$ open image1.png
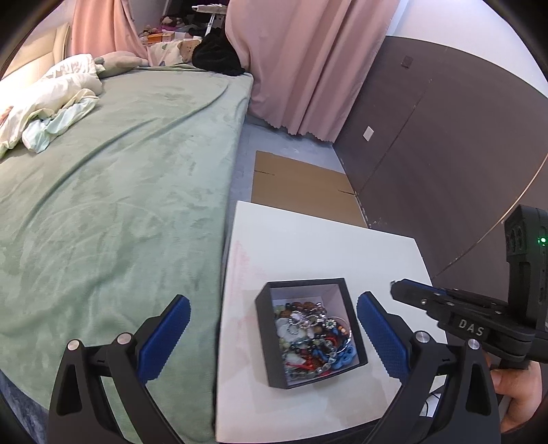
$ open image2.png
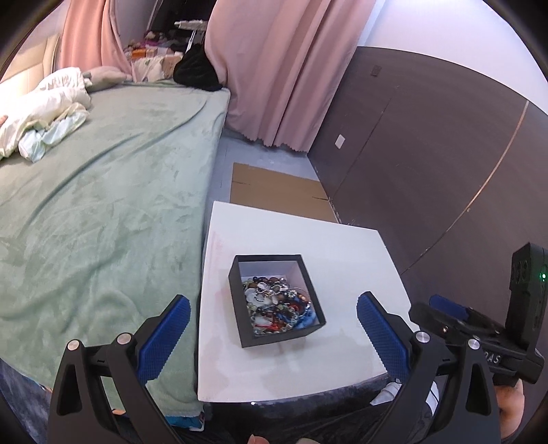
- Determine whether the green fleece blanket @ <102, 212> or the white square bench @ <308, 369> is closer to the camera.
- the white square bench
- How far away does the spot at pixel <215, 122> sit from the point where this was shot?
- approximately 30.0 inches
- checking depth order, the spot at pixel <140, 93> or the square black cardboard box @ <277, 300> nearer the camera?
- the square black cardboard box @ <277, 300>
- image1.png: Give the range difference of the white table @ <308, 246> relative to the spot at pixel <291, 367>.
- approximately 5.9 inches
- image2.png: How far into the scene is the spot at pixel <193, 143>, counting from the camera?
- approximately 23.1 inches
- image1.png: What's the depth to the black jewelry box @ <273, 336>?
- approximately 7.7 inches
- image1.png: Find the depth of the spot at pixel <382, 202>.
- approximately 42.2 inches
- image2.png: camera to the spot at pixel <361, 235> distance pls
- approximately 20.4 inches
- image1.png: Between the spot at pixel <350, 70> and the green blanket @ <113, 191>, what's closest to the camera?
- the green blanket @ <113, 191>
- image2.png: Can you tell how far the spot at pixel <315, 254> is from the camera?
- approximately 16.7 inches
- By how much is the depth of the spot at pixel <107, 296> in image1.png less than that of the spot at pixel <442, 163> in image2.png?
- 16.7 inches
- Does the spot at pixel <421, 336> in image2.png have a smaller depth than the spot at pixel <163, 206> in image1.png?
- yes
